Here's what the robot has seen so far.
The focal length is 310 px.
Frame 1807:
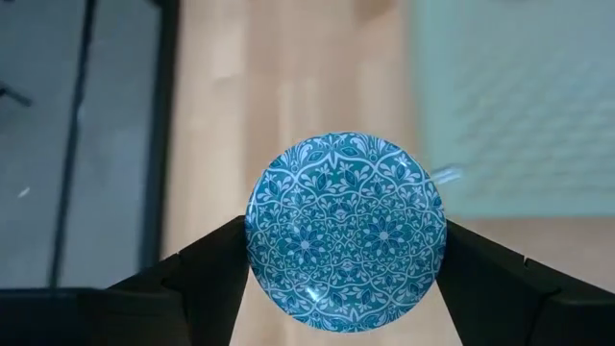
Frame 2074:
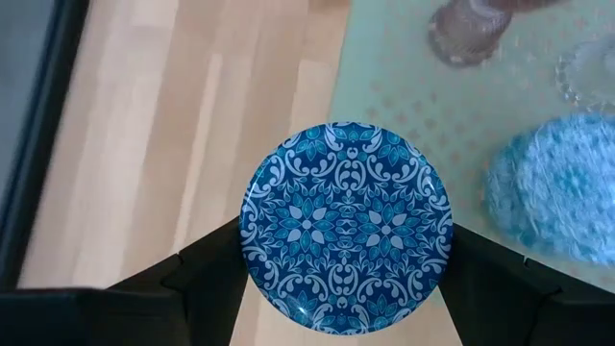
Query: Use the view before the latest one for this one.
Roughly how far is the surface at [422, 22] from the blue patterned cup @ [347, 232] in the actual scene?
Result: about 16.6 centimeters
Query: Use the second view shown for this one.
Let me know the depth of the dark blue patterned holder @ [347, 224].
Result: about 8.9 centimeters
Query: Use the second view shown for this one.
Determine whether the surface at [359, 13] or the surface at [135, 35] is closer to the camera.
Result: the surface at [359, 13]
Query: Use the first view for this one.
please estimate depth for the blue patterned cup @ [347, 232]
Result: about 8.7 centimeters
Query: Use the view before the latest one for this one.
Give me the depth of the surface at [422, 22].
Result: about 19.4 centimeters
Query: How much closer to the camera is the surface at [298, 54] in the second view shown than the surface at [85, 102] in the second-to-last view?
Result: 128.4 centimeters
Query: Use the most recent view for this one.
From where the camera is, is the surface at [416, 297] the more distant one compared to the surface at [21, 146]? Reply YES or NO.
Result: NO
